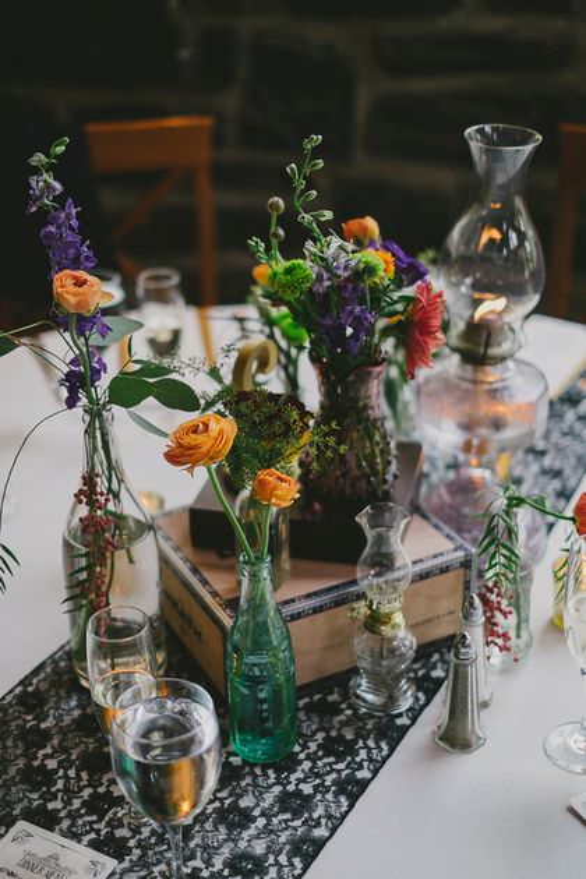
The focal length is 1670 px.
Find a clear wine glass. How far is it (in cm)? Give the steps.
Pixel: (119, 673)
Endpoints: (113, 826), (119, 606)
Apparent size = √((119 - 113)² + (826 - 606)²) = 220 px
True size ≈ 19.2 cm
Depth = focal length · true size / apparent size = 1670 · 19.2 / 220 = 145.7 cm
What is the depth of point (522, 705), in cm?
153.9
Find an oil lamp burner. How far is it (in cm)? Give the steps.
Pixel: (484, 338)
Endpoints: (472, 543), (505, 129)
Apparent size = √((505 - 472)² + (543 - 129)²) = 415 px
True size ≈ 43.3 cm
Depth = focal length · true size / apparent size = 1670 · 43.3 / 415 = 174.2 cm
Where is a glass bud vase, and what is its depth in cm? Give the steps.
Pixel: (108, 543)
Endpoints: (85, 685), (99, 406)
Apparent size = √((99 - 85)² + (685 - 406)²) = 279 px
True size ≈ 25.7 cm
Depth = focal length · true size / apparent size = 1670 · 25.7 / 279 = 153.8 cm
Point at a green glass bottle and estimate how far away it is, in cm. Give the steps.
Pixel: (260, 671)
Endpoints: (256, 560), (264, 762)
Apparent size = √((264 - 256)² + (762 - 560)²) = 202 px
True size ≈ 17.7 cm
Depth = focal length · true size / apparent size = 1670 · 17.7 / 202 = 146.3 cm
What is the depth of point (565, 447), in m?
1.97
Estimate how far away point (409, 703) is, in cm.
154.2
